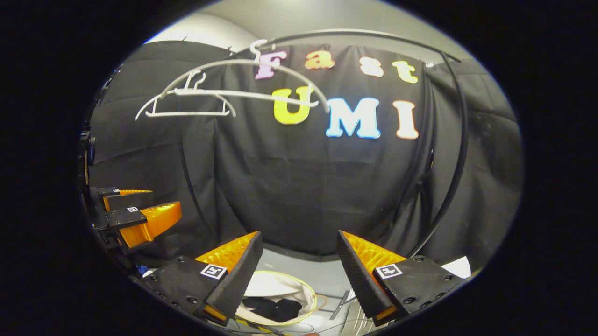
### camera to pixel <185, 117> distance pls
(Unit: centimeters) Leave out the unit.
76.5

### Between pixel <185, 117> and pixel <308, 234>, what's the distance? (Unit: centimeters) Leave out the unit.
131.4

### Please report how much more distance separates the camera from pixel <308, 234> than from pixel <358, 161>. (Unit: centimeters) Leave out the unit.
13.2

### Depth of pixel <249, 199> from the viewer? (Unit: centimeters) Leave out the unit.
105.0

